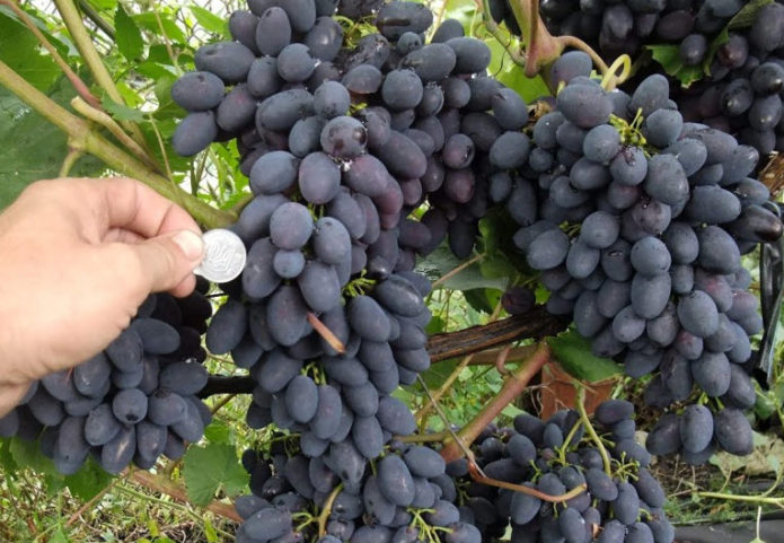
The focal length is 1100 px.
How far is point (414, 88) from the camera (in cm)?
54.1
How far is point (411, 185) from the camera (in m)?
0.566
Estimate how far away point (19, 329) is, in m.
0.481
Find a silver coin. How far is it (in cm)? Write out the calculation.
Position in the image: (221, 256)
Edges: (217, 282), (227, 230)
Size in the image = √((227 − 217)² + (282 − 230)²) = 53 px
Actual size ≈ 2.5 cm
Depth = focal length × actual size / size in the image = 1100 × 2.5 / 53 = 51.9 cm
